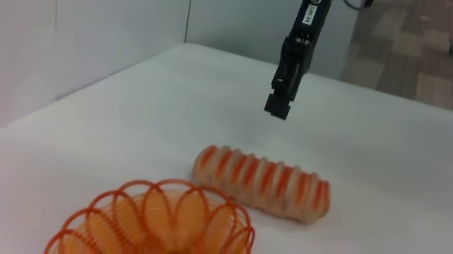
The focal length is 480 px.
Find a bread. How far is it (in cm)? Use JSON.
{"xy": [262, 181], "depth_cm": 47.2}
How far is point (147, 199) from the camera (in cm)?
41.3
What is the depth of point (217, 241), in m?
0.40
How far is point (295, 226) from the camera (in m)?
0.46
